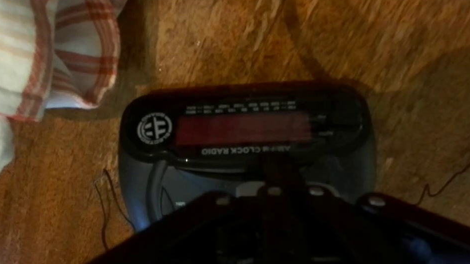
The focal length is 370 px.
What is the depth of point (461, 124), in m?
0.208
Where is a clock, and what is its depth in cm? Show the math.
Position in the image: (243, 130)
Endpoints: (118, 164), (372, 130)
Apparent size = √((372 − 118)² + (164 − 130)²) = 256 px
Physical size ≈ 12.9 cm
Distance = focal length × physical size ÷ apparent size = 370 × 12.9 ÷ 256 = 18.6 cm
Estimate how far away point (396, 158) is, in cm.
21.9
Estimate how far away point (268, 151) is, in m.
0.163
